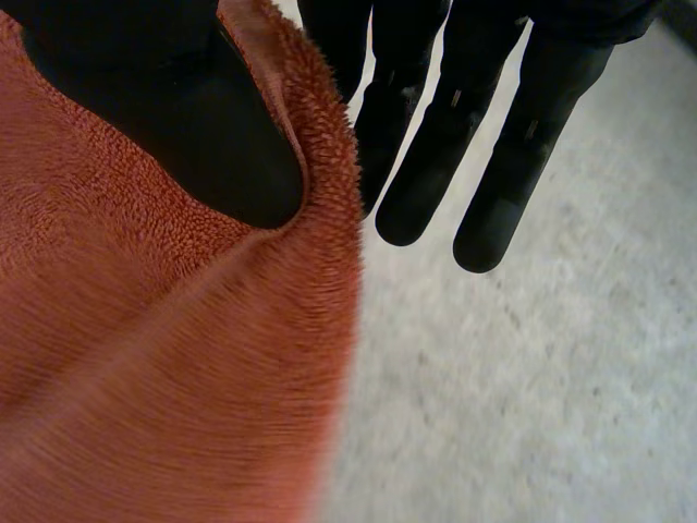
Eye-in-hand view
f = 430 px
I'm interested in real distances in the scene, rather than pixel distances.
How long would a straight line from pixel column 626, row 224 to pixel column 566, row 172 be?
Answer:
142 millimetres
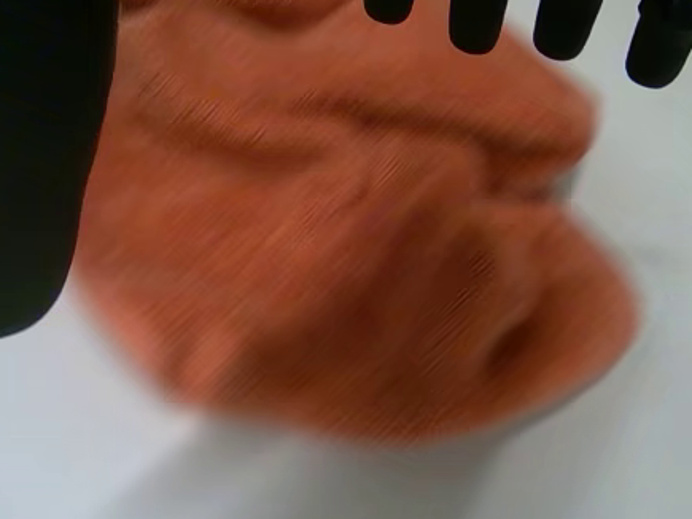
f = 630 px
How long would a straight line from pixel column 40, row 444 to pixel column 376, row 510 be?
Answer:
138 millimetres
